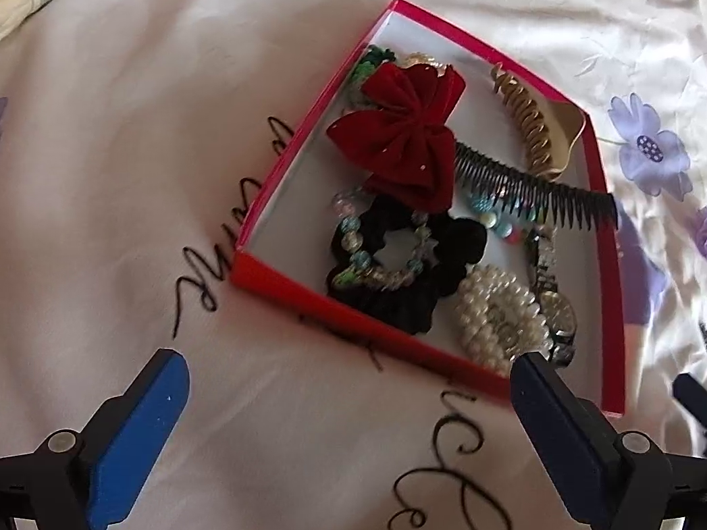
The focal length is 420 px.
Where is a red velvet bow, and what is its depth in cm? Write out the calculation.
Position in the image: (403, 140)
Opposite edges: (328, 127), (455, 141)
Apparent size = sqrt((455 - 328)^2 + (141 - 127)^2) = 128 px
Actual size: about 6.7 cm
Distance from the camera = focal length * actual size / apparent size = 420 * 6.7 / 128 = 22.0 cm
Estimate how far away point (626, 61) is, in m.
0.43
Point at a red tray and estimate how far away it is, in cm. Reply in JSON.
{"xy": [300, 292], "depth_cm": 15.3}
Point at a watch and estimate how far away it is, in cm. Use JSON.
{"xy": [555, 308], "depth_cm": 21.6}
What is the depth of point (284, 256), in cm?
18.0
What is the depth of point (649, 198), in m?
0.37
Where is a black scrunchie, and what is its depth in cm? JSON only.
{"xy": [396, 268], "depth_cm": 19.0}
